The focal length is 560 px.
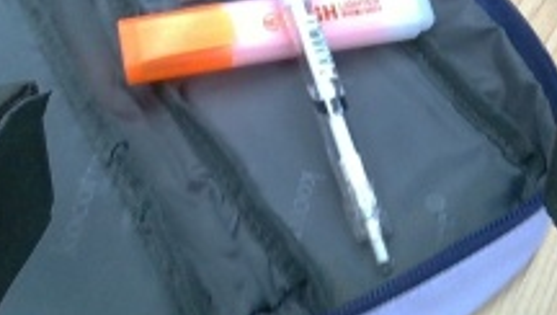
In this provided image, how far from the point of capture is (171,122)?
0.210 metres

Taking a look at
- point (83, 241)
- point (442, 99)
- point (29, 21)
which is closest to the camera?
point (83, 241)

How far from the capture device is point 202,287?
0.167 metres

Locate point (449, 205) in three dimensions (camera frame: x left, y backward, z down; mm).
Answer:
(-59, -198, 16)

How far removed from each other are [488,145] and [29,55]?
0.168 metres

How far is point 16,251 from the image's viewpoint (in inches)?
3.41

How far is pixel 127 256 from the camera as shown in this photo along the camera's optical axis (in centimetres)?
16.7

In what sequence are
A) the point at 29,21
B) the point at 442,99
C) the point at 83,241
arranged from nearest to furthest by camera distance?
the point at 83,241
the point at 29,21
the point at 442,99

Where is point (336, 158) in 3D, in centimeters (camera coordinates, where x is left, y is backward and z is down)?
(-2.0, -19.3, 0.0)

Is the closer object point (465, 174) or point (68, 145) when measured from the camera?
point (68, 145)

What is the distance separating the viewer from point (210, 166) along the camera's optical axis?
0.205 m

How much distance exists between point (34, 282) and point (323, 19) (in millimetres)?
133

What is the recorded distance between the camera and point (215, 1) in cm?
23.9

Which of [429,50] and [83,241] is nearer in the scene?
[83,241]

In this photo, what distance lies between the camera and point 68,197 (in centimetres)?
17.4

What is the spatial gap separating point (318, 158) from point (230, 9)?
65mm

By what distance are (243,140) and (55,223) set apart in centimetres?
7.2

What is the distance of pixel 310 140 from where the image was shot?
0.694ft

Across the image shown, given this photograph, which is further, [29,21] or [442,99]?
[442,99]

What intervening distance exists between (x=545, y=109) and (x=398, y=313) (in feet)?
0.289

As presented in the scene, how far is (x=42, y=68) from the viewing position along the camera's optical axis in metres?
0.186

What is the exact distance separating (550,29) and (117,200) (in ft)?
0.654

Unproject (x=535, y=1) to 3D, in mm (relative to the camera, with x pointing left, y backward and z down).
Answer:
(-117, -254, -72)
